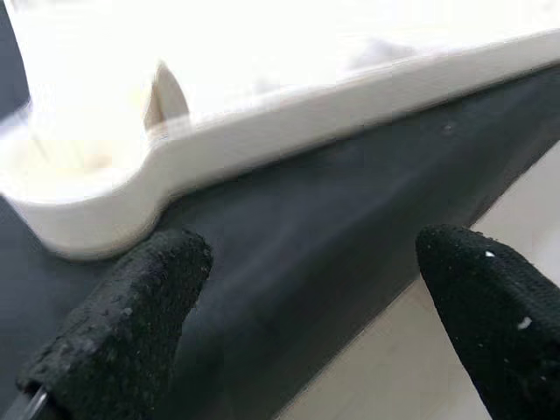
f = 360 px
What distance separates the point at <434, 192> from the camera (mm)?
The point at <434, 192> sits about 216mm away.

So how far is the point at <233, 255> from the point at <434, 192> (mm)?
Close to 134mm.

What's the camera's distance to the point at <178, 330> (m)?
It's 0.083m away.

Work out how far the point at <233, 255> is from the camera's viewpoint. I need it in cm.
I'd estimate 15.2cm.

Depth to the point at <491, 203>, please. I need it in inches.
11.8in.

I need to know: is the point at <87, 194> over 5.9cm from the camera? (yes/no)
yes

